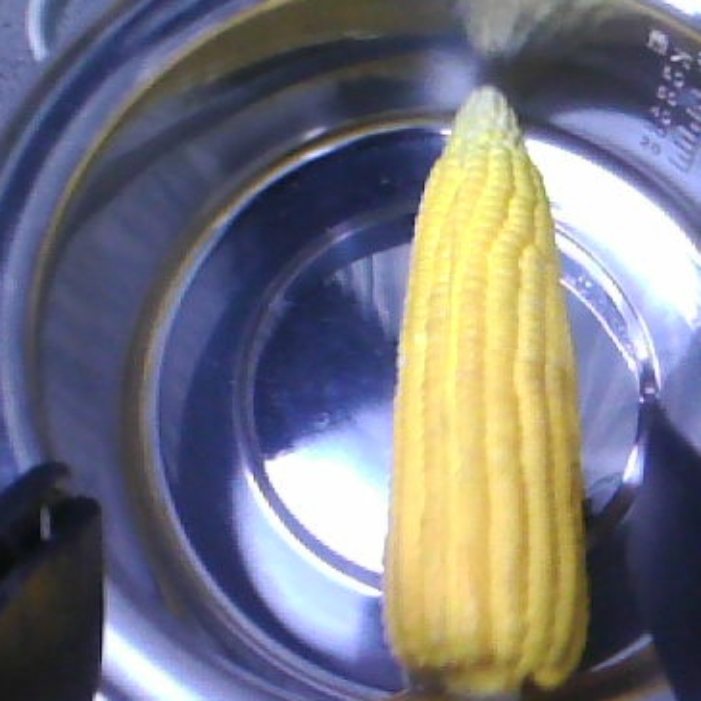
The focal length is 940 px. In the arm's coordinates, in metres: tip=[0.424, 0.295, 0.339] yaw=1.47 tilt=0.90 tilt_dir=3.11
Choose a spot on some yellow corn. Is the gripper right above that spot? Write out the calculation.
Yellow corn: at (486, 442)
Spot straight below the gripper: (409, 660)
Error right in the image: about 0.021 m
Error up in the image: about 0.048 m
Image right, in the arm's axes = (cos(yaw), sin(yaw)) = (cos(1.47), sin(1.47)) = (0.101, 0.995)
Image up, in the arm's axes = (-sin(yaw), cos(yaw)) = (-0.995, 0.101)
Move = error right * image right + error up * image up = 0.021 * (0.101, 0.995) + 0.048 * (-0.995, 0.101) = (-0.046, 0.026) m
New position = tip + move = (0.424, 0.295) + (-0.046, 0.026) = (0.378, 0.321) m
Distance to move = sqrt((-0.046)^2 + 0.026^2) = 0.053 m
Lined up (within 0.02 m)? 0.053 >= 0.02, so no
